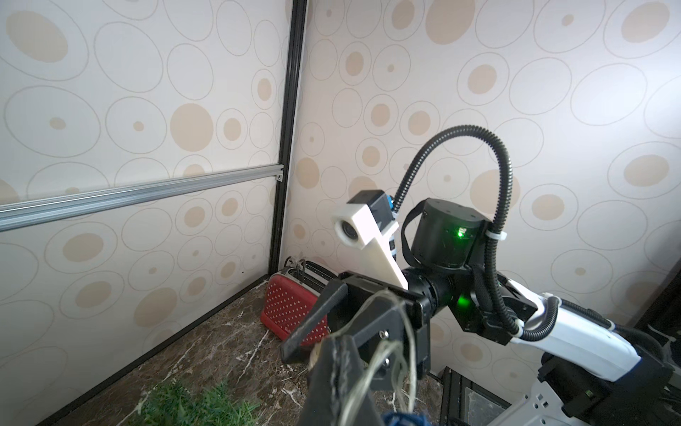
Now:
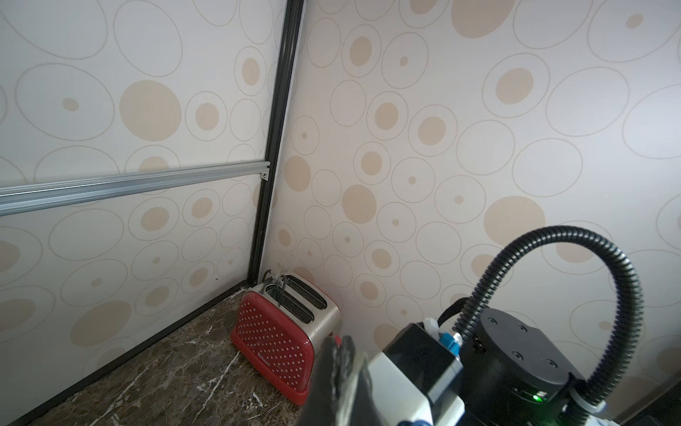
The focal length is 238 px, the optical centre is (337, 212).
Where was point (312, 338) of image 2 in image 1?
hidden
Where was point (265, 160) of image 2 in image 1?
[279, 163]
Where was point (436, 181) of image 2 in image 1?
[427, 165]
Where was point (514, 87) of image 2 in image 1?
[482, 80]
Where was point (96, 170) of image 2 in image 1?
[154, 176]
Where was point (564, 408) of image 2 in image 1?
moved
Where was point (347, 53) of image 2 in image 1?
[343, 66]
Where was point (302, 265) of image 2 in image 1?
[316, 254]
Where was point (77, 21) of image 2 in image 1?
[144, 65]
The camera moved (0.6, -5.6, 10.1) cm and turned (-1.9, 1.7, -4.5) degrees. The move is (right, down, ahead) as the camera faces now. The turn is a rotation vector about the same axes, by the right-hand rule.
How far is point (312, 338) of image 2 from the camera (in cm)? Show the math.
In image 1: hidden, so can't triangulate
Depth: about 54.9 cm
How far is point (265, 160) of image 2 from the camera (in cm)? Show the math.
In image 1: (279, 163)
Lens distortion: small
Without the rotation = (279, 163) rotated by (1.9, -1.7, 4.5) degrees = (275, 150)
Disparity in x = 275 - 265 = 10 px
Pixels from centre = 275 - 337 = -62 px
Depth = (focal length * move right - pixels from centre * move ahead) / disparity = (238 * 0.6 - (-62) * 10.1) / 10 = (142.8 - (-626.2)) / 10 = 769 / 10 = 76.9 cm
